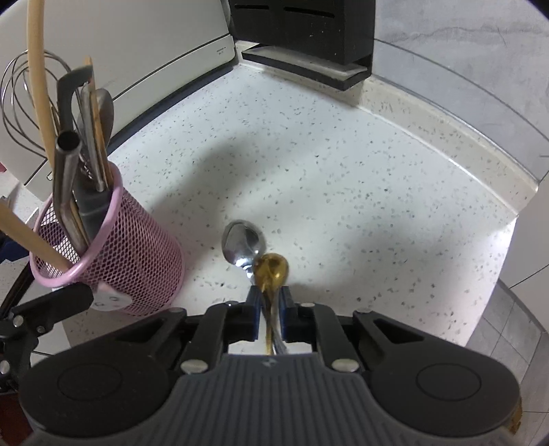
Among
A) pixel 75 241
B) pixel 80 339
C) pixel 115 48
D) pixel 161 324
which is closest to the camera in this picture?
pixel 161 324

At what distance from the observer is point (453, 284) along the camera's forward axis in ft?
0.516

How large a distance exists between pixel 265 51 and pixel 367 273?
0.285m

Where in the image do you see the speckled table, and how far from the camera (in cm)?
(325,164), 22.7 cm

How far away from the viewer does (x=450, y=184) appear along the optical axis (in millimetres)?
197

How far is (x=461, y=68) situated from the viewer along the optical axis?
0.141 meters

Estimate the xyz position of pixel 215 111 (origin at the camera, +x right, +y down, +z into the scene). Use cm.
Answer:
(-7.0, -15.3, 29.7)

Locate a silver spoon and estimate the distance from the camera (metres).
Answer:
(243, 243), 0.199 metres

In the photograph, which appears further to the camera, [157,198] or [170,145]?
[170,145]

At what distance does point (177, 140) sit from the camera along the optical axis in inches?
11.05

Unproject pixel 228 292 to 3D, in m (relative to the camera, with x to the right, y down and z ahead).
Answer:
(-0.031, 0.045, 0.184)

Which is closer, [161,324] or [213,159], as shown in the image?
[161,324]

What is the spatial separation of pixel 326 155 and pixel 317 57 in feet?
0.336

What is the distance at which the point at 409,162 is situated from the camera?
0.707 ft

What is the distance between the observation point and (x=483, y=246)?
165 mm

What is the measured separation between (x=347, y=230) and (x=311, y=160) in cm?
7.9

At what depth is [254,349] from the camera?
154mm

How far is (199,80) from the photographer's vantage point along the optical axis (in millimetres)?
334

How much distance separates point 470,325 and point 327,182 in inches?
6.74
